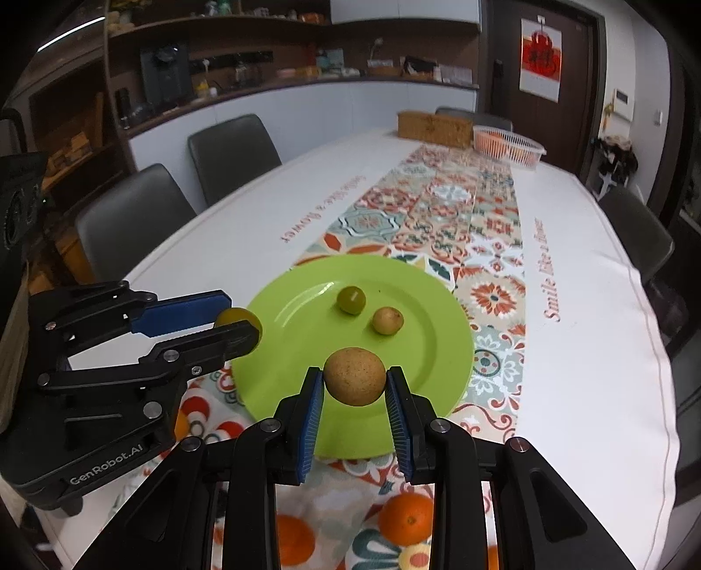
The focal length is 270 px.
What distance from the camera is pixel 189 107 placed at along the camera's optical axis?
2.220ft

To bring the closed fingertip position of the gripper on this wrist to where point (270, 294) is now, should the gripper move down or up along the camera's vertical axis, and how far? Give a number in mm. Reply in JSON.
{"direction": "up", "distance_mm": 44}

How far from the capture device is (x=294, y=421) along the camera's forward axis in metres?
0.079

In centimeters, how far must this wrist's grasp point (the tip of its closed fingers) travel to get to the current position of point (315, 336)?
13.1

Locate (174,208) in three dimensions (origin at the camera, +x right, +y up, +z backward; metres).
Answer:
(-0.570, 0.294, -0.678)

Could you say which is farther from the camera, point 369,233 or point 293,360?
point 369,233

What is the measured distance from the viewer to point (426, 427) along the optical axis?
7.7 cm

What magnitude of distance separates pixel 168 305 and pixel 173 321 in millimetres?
10

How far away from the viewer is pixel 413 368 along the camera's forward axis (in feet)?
0.738

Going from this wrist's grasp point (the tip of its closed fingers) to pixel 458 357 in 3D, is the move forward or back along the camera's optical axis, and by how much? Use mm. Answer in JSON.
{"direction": "forward", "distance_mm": 86}

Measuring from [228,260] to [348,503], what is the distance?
33.8 cm

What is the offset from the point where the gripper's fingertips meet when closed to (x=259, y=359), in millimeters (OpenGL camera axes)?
(-86, -15, -98)

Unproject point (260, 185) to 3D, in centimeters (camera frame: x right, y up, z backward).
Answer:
(-21.4, 26.6, -55.1)

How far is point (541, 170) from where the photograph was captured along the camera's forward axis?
670 mm

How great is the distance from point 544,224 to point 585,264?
0.392 feet

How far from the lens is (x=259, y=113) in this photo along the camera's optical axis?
3.206ft

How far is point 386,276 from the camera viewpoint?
0.956 ft

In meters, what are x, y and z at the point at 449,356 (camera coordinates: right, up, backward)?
(0.082, -0.046, -0.219)

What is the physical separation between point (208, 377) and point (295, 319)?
107mm

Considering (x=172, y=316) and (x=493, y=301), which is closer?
(x=172, y=316)

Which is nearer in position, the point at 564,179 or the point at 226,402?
the point at 226,402

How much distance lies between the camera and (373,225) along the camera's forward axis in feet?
1.303

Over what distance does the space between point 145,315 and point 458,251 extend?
35.2cm

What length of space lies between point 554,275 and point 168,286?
0.561 m

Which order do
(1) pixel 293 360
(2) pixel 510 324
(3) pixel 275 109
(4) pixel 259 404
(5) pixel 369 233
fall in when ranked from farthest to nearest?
(3) pixel 275 109 > (5) pixel 369 233 > (2) pixel 510 324 > (1) pixel 293 360 > (4) pixel 259 404

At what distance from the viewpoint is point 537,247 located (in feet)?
1.173

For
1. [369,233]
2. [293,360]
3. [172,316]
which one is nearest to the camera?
[172,316]
